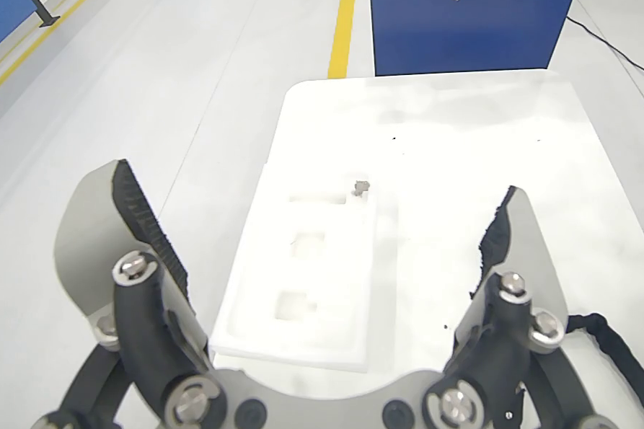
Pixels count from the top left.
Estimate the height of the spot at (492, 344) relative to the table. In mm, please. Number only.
400
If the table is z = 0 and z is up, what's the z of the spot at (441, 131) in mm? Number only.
0
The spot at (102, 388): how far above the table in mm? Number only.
406
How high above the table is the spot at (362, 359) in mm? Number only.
38
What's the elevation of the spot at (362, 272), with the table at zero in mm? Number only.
33
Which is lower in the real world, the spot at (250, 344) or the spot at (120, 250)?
spot at (250, 344)
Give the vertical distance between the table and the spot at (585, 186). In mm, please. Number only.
0
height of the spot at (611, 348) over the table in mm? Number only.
19
